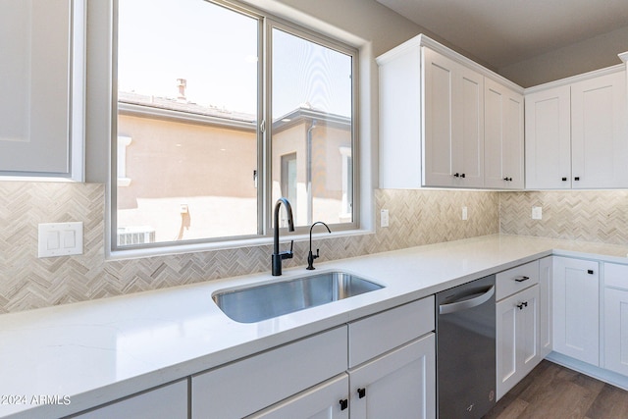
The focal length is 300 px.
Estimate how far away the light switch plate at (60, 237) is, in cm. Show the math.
Edges: (37, 239), (83, 239)
Physical size ≈ 16.8 cm
Size in the image = 83 − 37 = 46 px
Distance from the camera = focal length × physical size / size in the image = 300 × 16.8 / 46 = 109.6 cm
